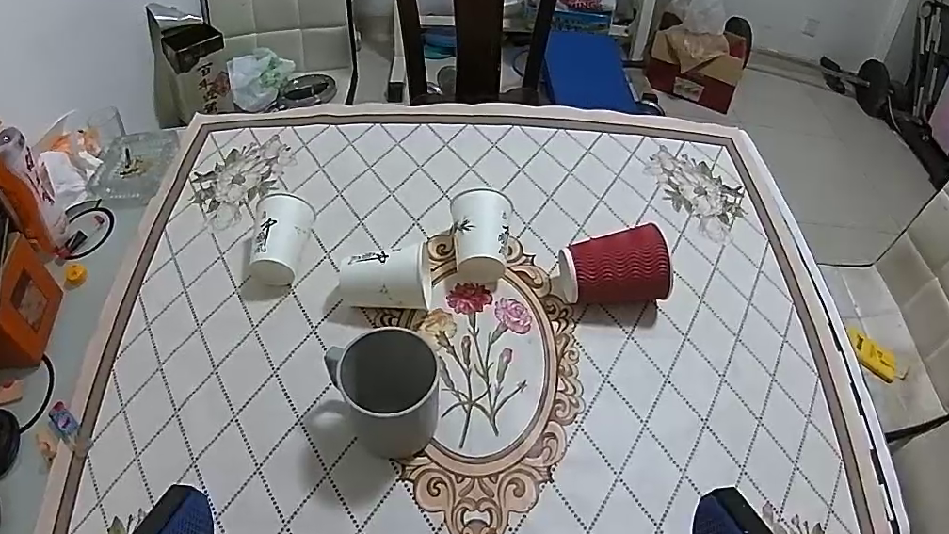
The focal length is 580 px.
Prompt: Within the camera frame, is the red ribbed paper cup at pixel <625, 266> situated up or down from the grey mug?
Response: Up

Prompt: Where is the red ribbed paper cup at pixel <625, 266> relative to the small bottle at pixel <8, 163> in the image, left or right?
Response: Right

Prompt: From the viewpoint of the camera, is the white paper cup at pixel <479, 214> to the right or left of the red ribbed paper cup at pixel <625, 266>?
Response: Left

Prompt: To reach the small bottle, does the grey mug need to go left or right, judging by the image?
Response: Left

